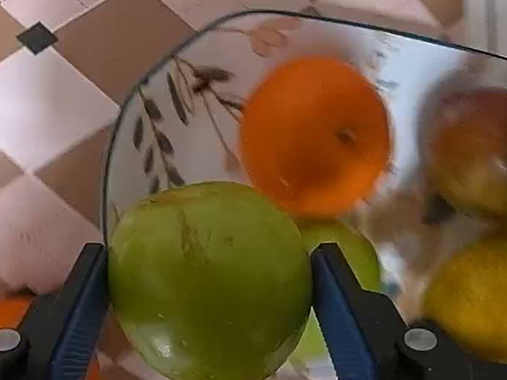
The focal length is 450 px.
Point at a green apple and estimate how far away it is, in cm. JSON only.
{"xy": [209, 284], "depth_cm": 9.5}
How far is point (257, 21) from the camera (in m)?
0.179
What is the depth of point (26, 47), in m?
0.187
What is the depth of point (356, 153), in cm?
15.5
